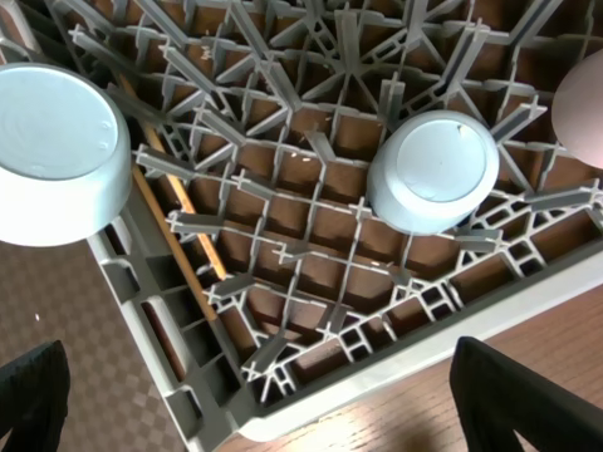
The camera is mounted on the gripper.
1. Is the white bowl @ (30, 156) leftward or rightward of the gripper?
Left for the white bowl @ (30, 156).
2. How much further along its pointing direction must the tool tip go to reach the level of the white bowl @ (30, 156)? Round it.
Around 0.15 m to go.
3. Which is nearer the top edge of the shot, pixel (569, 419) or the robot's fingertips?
The robot's fingertips are nearer the top of the shot than pixel (569, 419).
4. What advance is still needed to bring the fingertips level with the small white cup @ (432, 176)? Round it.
0.13 m forward.
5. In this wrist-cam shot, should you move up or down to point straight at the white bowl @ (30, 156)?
Direction: up.
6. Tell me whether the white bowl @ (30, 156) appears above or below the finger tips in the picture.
The white bowl @ (30, 156) appears above the finger tips in the picture.
